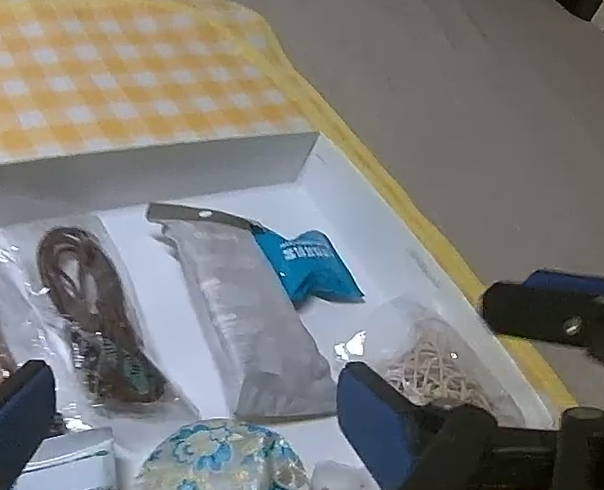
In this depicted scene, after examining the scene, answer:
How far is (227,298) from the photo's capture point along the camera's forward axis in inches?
13.85

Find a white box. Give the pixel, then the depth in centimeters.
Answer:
(97, 173), 35.9 centimeters

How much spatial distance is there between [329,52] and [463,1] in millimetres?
459

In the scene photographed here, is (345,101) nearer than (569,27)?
Yes

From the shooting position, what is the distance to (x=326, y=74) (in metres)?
0.64

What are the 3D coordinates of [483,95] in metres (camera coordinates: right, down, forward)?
(0.235, -0.186, 0.765)

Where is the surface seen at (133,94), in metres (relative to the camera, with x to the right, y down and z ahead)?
(-0.135, -0.123, 0.488)

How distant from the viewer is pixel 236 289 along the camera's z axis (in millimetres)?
359

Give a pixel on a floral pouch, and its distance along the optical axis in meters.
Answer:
(211, 481), 0.267 meters

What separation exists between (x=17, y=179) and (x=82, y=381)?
0.398ft

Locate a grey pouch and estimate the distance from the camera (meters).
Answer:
(249,329), 0.345 meters

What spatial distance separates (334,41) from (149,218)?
0.41 m

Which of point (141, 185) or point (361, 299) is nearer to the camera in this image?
point (141, 185)

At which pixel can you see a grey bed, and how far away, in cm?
(452,51), 82.7 cm

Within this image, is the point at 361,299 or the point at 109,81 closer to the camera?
the point at 361,299

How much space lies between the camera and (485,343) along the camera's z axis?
1.244 ft

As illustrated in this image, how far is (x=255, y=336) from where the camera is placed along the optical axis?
34.4 centimetres

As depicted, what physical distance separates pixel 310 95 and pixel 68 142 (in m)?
0.25

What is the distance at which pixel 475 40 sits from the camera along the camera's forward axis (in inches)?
35.08

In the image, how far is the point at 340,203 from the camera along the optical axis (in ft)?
1.50

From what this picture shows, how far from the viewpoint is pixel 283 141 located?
442 millimetres

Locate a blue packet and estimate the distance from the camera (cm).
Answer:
(308,266), 40.9 cm
